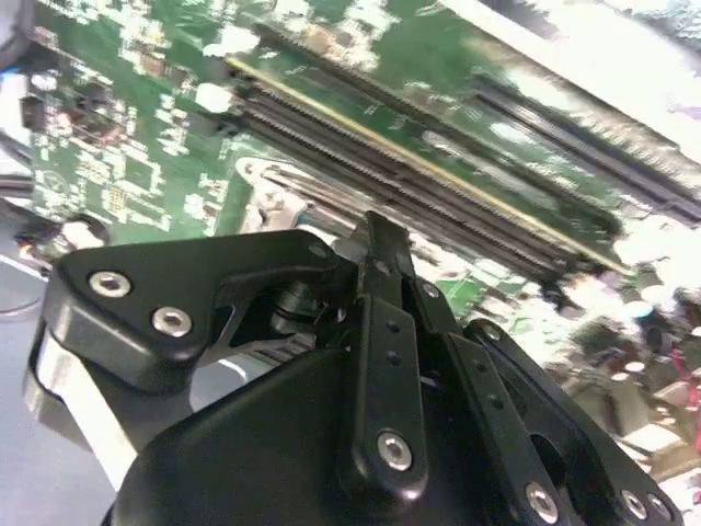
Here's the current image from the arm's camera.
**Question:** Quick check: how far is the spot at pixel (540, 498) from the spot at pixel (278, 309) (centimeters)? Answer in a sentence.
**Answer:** The Euclidean distance from the spot at pixel (540, 498) to the spot at pixel (278, 309) measures 6.8 cm.

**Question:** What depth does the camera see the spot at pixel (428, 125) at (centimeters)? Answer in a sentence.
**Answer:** The estimated depth of the spot at pixel (428, 125) from the camera is 14.7 cm.

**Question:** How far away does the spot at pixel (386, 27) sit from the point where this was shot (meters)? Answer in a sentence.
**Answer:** The spot at pixel (386, 27) has a depth from the camera of 0.136 m.

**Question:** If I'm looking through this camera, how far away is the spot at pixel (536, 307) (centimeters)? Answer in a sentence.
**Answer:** Seen from the camera, the spot at pixel (536, 307) lies at a depth of 18.8 cm.

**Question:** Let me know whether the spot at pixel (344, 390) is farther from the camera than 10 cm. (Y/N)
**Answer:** N.

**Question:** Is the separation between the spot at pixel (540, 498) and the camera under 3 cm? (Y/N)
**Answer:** N.

